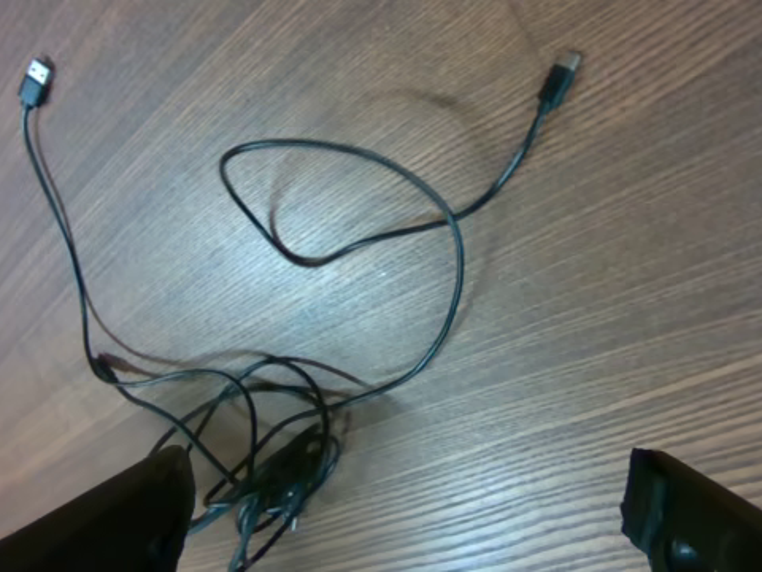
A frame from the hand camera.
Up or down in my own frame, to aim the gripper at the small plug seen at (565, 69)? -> up
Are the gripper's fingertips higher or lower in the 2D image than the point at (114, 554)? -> higher
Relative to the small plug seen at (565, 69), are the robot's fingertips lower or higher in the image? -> lower
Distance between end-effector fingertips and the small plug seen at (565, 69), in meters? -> approx 0.192 meters
